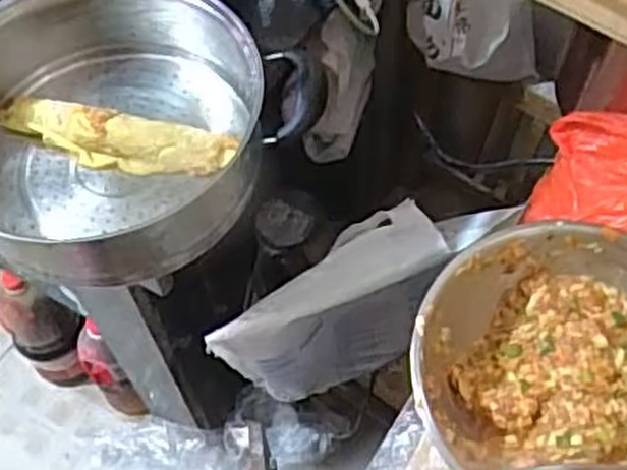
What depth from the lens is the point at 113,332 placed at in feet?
4.151

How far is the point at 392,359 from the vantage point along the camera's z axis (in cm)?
102.3

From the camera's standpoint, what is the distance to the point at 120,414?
1.299m

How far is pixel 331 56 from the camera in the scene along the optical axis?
0.797 metres

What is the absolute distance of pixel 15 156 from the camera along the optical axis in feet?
2.221

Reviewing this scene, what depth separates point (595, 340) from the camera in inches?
19.21

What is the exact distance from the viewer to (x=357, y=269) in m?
0.710

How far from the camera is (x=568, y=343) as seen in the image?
496mm

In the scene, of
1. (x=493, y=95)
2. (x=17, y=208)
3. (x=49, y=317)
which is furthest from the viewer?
(x=49, y=317)

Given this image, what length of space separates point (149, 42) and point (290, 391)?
467mm

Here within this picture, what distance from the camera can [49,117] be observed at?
0.675m

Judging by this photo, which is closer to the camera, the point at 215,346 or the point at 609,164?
the point at 609,164

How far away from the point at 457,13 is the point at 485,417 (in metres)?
0.415

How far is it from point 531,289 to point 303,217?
0.460 metres

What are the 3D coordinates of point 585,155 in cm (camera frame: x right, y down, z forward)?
(18.6, -5.5, 55.0)

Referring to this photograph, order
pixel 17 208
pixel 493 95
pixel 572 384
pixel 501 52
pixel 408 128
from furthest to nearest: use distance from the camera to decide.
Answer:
pixel 408 128
pixel 493 95
pixel 501 52
pixel 17 208
pixel 572 384

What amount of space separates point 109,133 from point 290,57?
0.166 m

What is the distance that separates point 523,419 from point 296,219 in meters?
0.505

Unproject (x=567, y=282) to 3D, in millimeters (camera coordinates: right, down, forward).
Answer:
(164, 31, 523)

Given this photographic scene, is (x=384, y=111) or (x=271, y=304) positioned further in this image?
(x=384, y=111)

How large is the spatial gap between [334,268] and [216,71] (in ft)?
0.663

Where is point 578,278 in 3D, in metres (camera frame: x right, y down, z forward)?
(0.172, 0.028, 0.525)

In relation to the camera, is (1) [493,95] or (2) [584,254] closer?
(2) [584,254]
